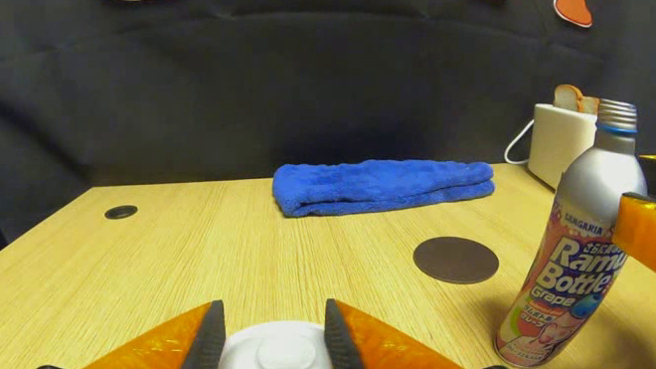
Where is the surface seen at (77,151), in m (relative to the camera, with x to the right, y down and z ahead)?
(-0.482, -0.072, 0.474)

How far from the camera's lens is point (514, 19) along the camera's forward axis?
1.572ft

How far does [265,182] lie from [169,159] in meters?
0.19

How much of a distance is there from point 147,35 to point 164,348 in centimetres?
53.5

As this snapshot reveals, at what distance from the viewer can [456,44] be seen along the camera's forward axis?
1.614ft

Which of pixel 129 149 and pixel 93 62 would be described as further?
pixel 129 149

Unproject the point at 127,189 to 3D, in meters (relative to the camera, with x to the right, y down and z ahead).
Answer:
(-0.384, 0.013, 0.527)

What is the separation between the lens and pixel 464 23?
47.1 cm

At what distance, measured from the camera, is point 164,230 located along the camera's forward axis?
0.40 meters

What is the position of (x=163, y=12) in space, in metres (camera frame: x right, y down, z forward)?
(-0.258, -0.327, 0.402)

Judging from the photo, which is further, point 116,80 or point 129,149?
point 129,149

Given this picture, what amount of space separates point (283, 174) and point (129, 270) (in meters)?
0.32

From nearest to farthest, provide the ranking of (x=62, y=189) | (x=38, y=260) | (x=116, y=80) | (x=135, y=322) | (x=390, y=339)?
(x=390, y=339)
(x=135, y=322)
(x=38, y=260)
(x=116, y=80)
(x=62, y=189)

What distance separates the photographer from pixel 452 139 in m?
0.60

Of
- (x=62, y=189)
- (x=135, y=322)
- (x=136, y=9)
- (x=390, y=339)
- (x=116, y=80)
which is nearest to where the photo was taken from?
(x=390, y=339)

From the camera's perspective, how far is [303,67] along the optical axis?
0.49 meters

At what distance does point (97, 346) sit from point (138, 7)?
555 millimetres

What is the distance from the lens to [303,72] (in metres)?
0.49

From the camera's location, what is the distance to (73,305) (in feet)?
0.69

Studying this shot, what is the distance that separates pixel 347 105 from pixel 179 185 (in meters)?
0.35

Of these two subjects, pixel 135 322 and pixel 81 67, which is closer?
pixel 135 322

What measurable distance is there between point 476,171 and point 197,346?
20.18 inches

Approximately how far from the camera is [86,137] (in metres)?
0.47
